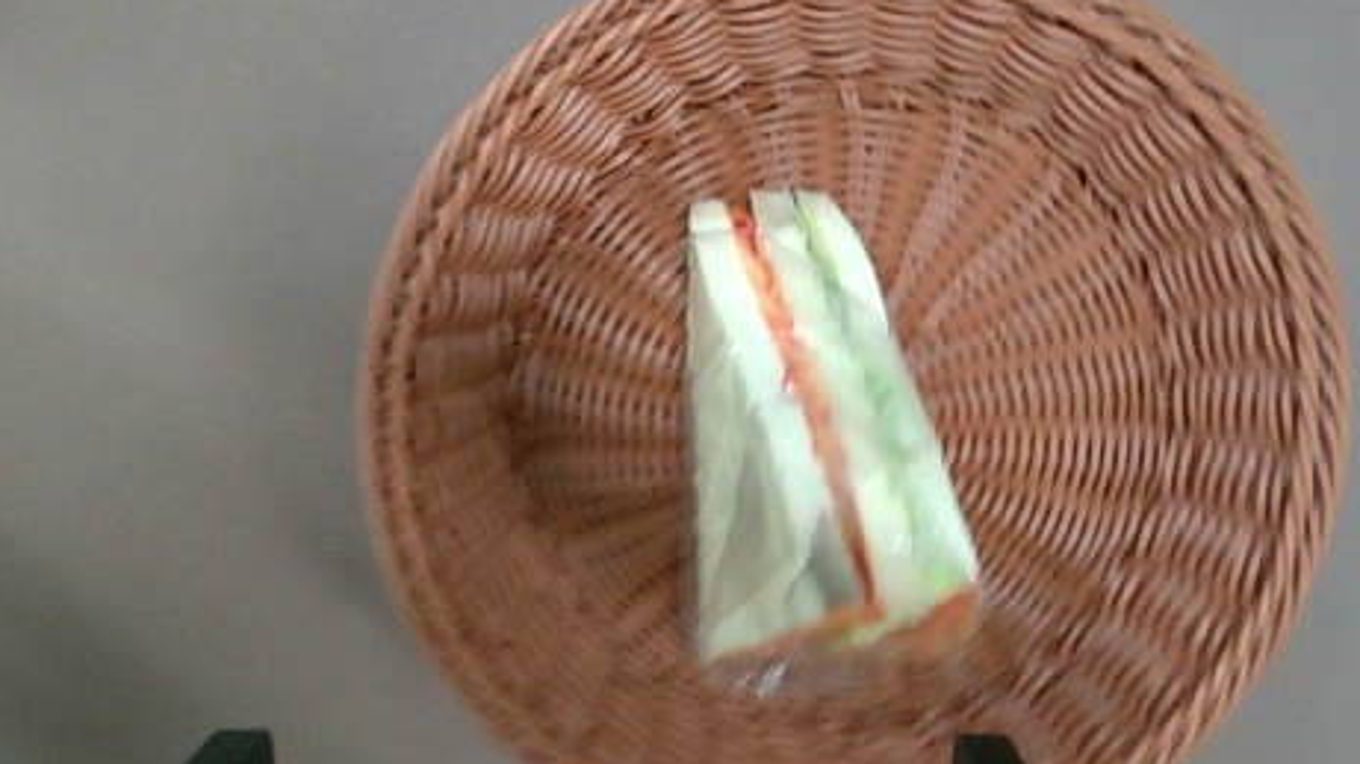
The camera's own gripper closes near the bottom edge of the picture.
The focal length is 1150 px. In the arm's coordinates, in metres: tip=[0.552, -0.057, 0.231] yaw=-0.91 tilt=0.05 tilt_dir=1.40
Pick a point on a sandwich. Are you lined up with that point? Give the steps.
Sandwich: pixel (818, 443)
Spot straight below the gripper: (687, 467)
Error right in the image ≈ 0.037 m
Error up in the image ≈ 0.020 m
Image right, in the arm's axes = (cos(yaw), sin(yaw)) = (cos(-0.91), sin(-0.91)) = (0.614, -0.790)
Image up, in the arm's axes = (-sin(yaw), cos(yaw)) = (0.790, 0.614)
Move = error right × image right + error up × image up = 0.037 × (0.614, -0.790) + 0.020 × (0.790, 0.614) = (0.039, -0.017) m
Goal = tip + move = (0.552, -0.057) + (0.039, -0.017) = (0.591, -0.074) m
Distance to move = √(0.039² + (-0.017)²) = 0.043 m
Lined up (within 0.02 m)? 0.043 ≥ 0.02, so no
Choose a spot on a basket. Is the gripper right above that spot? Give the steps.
Basket: pixel (1146, 190)
Spot straight below the gripper: (687, 467)
Error right in the image ≈ 0.143 m
Error up in the image ≈ 0.086 m
Image right, in the arm's axes = (cos(yaw), sin(yaw)) = (cos(-0.91), sin(-0.91)) = (0.614, -0.790)
Image up, in the arm's axes = (-sin(yaw), cos(yaw)) = (0.790, 0.614)
Move = error right × image right + error up × image up = 0.143 × (0.614, -0.790) + 0.086 × (0.790, 0.614) = (0.156, -0.060) m
Goal = tip + move = (0.552, -0.057) + (0.156, -0.060) = (0.708, -0.117) m
Distance to move = √(0.156² + (-0.060)²) = 0.167 m
Lined up (within 0.02 m)? 0.167 ≥ 0.02, so no
